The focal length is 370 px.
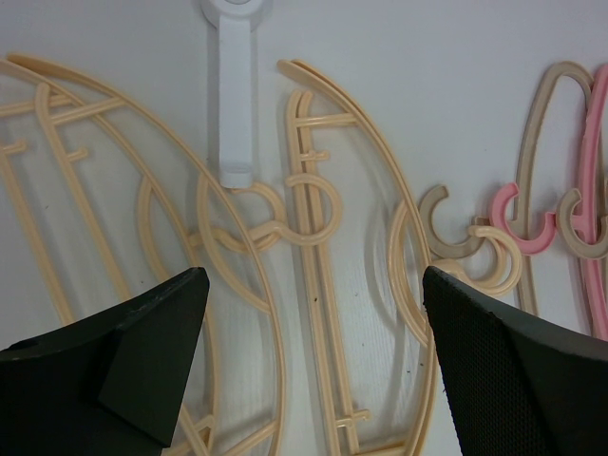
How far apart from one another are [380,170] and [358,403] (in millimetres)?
221

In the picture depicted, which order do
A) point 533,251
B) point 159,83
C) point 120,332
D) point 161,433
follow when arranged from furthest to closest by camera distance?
point 533,251 → point 159,83 → point 161,433 → point 120,332

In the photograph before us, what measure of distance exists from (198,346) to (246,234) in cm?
10.3

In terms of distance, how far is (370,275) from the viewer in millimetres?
354

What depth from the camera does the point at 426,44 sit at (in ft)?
1.32

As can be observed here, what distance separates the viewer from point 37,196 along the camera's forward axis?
300mm

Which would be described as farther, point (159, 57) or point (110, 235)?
point (159, 57)

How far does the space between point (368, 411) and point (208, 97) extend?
320 mm

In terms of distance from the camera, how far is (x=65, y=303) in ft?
0.96

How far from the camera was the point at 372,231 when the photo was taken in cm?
36.0

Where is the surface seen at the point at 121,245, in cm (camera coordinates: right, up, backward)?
(-15.7, -1.4, -30.9)

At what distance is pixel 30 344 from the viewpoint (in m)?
0.08

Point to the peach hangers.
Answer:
(320, 313)

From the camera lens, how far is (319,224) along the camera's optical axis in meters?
0.34

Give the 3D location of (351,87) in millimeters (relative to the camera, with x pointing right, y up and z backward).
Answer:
(44, 142, -375)

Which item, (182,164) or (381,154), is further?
(381,154)

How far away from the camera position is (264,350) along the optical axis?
0.32 meters

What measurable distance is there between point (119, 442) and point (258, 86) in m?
0.33
